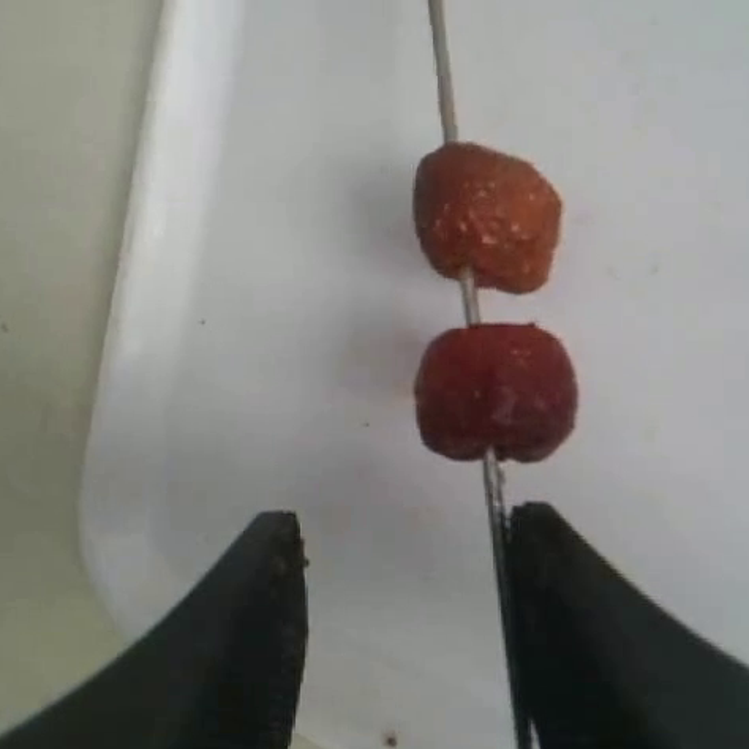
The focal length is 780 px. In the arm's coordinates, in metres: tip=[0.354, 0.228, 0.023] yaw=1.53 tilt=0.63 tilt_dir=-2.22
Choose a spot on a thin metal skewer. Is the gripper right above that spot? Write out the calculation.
Thin metal skewer: at (501, 538)
Where the gripper would land: (494, 521)
Offset right in the picture ≈ 0.016 m
Offset up in the picture ≈ 0.007 m, ignoring height (the point only appears below the landing spot because of the viewpoint)
Picture right, in the arm's axes = (cos(yaw), sin(yaw)) = (cos(1.53), sin(1.53)) = (0.041, 0.999)
Picture up, in the arm's axes = (-sin(yaw), cos(yaw)) = (-0.999, 0.041)
Move = offset right · picture right + offset up · picture up = 0.016 · (0.041, 0.999) + 0.007 · (-0.999, 0.041) = (-0.006, 0.016) m
New position = tip + move = (0.354, 0.228) + (-0.006, 0.016) = (0.348, 0.244) m
Length of the move = √((-0.006)² + 0.016²) = 0.017 m
Lined up (within 0.02 m)? 0.017 < 0.02, so yes
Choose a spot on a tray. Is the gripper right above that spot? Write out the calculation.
Tray: at (716, 141)
Where the gripper would land: (494, 521)
Offset right in the picture ≈ 0.038 m
Offset up in the picture ≈ 0.072 m
Picture right, in the arm's axes = (cos(yaw), sin(yaw)) = (cos(1.53), sin(1.53)) = (0.041, 0.999)
Picture up, in the arm's axes = (-sin(yaw), cos(yaw)) = (-0.999, 0.041)
Move = offset right · picture right + offset up · picture up = 0.038 · (0.041, 0.999) + 0.072 · (-0.999, 0.041) = (-0.070, 0.041) m
New position = tip + move = (0.354, 0.228) + (-0.070, 0.041) = (0.284, 0.269) m
Length of the move = √((-0.070)² + 0.041²) = 0.081 m
Lined up (within 0.02 m)? 0.081 ≥ 0.02, so no
